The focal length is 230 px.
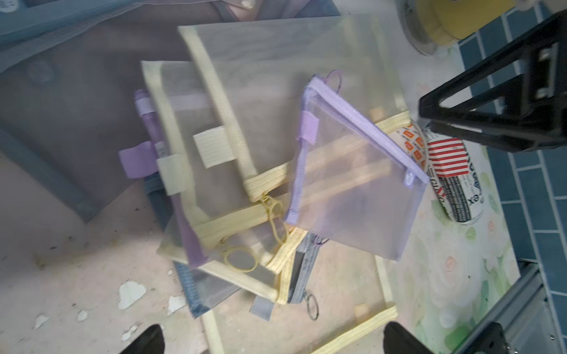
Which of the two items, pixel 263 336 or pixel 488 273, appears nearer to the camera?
pixel 263 336

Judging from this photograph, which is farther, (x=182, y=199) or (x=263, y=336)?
(x=263, y=336)

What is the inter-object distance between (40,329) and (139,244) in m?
0.076

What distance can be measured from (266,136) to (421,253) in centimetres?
29.4

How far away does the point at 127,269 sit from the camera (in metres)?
0.171

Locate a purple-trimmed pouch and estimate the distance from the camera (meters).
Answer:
[354, 186], 0.218 meters

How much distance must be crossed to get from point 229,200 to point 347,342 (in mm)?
210

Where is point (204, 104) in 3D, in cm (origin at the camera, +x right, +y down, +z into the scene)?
(-5.5, -4.6, 15.8)

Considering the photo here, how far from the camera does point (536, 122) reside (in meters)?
0.138

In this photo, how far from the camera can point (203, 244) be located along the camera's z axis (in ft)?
0.476

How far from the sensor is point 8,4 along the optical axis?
148 mm

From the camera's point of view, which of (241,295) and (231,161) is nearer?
(231,161)

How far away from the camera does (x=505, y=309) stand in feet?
1.334

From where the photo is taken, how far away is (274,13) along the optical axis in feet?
0.847

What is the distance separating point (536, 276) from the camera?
47.6cm

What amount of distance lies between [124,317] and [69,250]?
62 millimetres

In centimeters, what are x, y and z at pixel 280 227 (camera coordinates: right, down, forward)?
(-0.3, 3.8, 17.8)

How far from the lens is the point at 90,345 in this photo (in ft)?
0.504
